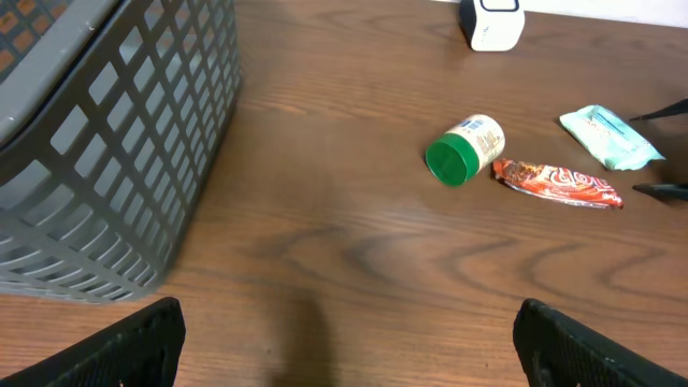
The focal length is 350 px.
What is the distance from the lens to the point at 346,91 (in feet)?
1.79

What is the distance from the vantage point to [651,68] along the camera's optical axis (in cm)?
64.6

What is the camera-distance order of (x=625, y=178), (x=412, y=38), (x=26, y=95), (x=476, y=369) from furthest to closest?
1. (x=412, y=38)
2. (x=625, y=178)
3. (x=476, y=369)
4. (x=26, y=95)

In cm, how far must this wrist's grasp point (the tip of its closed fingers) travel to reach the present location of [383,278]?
31.2

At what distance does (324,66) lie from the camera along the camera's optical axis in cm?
57.2

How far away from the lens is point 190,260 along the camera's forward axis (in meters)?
0.39

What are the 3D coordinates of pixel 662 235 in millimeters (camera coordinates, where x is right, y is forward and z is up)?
(421, 459, -55)

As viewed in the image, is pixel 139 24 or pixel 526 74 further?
pixel 526 74

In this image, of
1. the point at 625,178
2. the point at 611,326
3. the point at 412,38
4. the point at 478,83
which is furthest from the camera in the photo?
the point at 412,38

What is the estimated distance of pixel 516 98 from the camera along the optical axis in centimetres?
57.1

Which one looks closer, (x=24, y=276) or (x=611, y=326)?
(x=24, y=276)

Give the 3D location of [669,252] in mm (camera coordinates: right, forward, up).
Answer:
(418, 447, -74)

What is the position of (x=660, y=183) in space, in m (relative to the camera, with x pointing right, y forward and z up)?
(0.459, 0.504, 0.017)

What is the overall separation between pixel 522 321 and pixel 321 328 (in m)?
0.30

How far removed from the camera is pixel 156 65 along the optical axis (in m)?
0.26

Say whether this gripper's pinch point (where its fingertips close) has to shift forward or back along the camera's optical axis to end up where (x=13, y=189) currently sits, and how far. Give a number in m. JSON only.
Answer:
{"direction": "forward", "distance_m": 0.063}

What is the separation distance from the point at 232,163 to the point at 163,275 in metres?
0.16

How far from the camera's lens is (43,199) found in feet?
0.58

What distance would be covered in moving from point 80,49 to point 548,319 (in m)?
0.21

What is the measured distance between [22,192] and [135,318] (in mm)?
136

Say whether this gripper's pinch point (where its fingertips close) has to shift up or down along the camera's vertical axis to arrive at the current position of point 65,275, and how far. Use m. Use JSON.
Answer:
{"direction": "down", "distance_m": 0.021}

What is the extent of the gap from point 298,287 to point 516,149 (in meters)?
0.37

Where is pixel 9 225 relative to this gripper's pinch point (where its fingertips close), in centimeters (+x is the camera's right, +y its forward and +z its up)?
(-16.1, 7.1, 1.9)

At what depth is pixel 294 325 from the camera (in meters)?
0.36

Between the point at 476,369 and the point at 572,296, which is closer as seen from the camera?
the point at 476,369

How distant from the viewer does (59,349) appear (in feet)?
1.10

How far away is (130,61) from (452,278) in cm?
36.8
